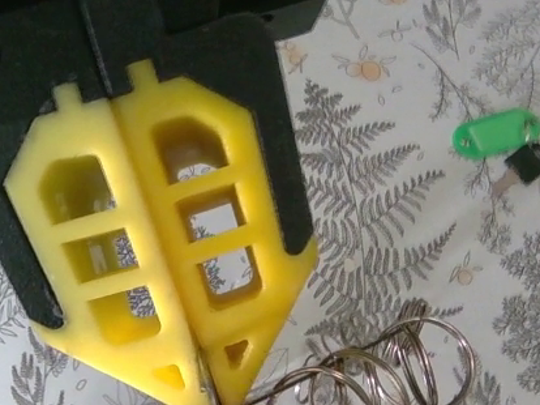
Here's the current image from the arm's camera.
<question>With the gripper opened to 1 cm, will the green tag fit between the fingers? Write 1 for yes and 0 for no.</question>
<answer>0</answer>
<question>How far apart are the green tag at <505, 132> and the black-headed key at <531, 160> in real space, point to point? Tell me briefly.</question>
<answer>Looks like 2.0 cm.</answer>
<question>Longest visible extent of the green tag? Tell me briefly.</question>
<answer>4.8 cm.</answer>
